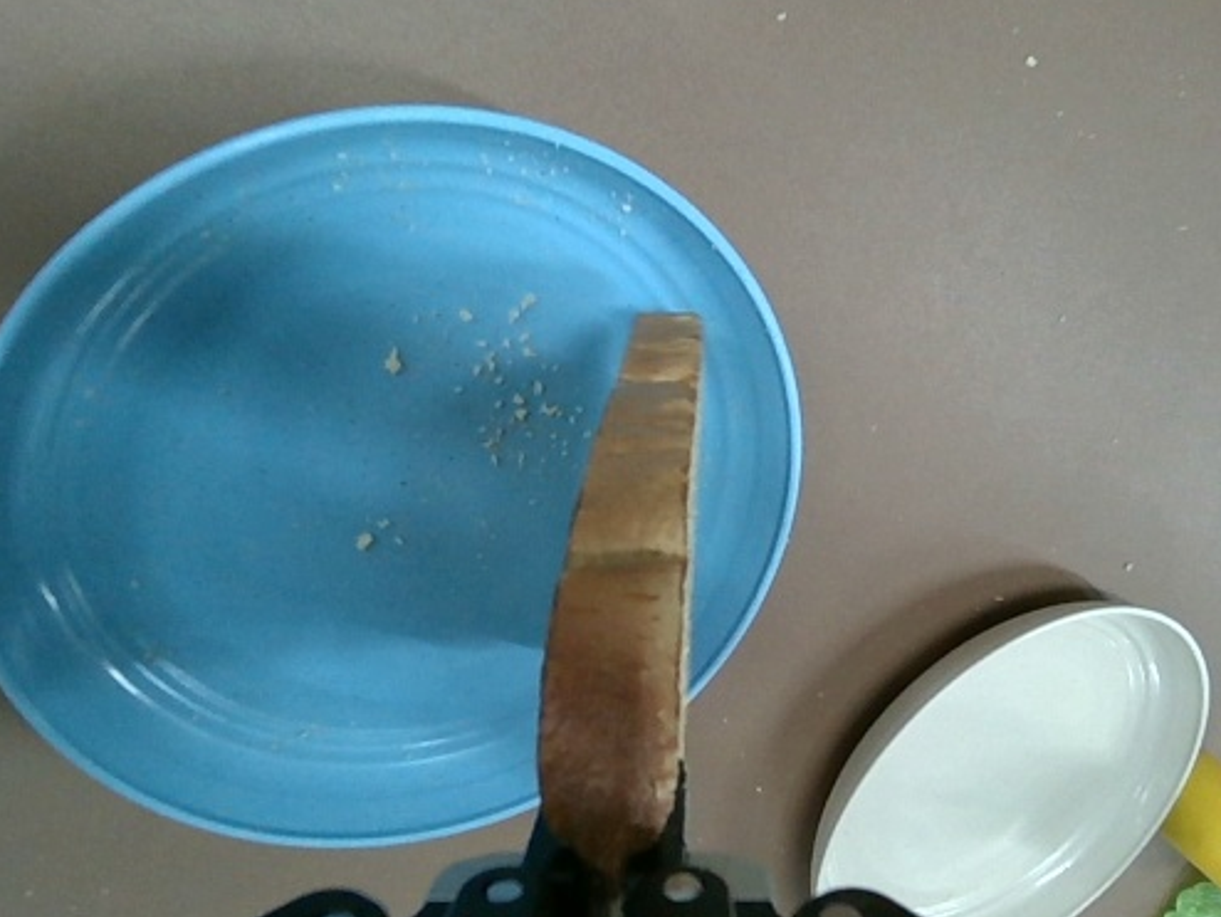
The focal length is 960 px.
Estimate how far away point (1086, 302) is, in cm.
32.7
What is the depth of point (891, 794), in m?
0.395
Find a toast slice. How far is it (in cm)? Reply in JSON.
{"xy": [631, 594], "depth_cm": 13.2}
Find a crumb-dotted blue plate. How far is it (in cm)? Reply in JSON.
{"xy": [250, 515], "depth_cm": 23.8}
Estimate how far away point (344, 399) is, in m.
0.236
